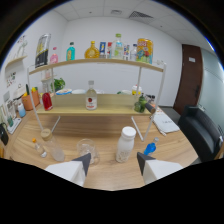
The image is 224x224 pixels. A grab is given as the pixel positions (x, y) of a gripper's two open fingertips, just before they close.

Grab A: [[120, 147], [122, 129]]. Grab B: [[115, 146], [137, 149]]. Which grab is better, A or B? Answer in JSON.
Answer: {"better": "A", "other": "misses"}

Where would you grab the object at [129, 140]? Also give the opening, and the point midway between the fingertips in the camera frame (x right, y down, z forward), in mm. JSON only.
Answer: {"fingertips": [[116, 136], [137, 141]], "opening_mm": 62, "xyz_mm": [43, 79, 244]}

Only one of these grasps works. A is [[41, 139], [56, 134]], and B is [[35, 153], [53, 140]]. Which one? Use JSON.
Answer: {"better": "A", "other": "finger_hits_object"}

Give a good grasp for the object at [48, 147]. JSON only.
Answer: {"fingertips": [[41, 144], [56, 135]]}

